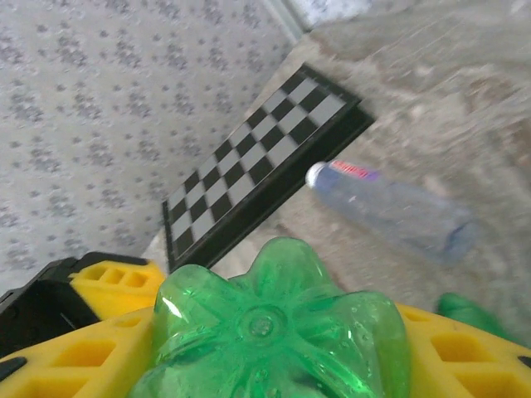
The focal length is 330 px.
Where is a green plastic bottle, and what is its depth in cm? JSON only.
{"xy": [274, 332], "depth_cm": 6.3}
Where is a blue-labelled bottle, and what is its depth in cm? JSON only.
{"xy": [416, 219], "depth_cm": 26.8}
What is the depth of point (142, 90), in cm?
59.4
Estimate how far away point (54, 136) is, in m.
0.54
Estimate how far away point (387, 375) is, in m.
0.07
